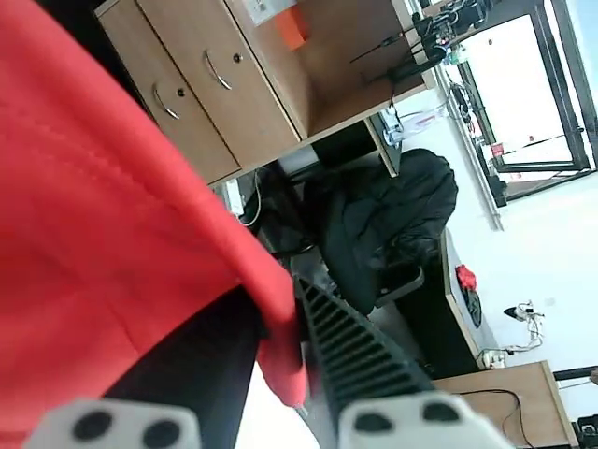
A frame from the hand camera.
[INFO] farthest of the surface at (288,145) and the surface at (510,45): the surface at (510,45)
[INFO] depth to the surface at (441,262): 1.85 m
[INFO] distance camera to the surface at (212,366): 0.09 m
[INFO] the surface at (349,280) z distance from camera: 1.63 m
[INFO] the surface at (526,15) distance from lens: 2.05 m
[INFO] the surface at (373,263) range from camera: 1.83 m
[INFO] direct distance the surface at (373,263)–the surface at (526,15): 1.43 m
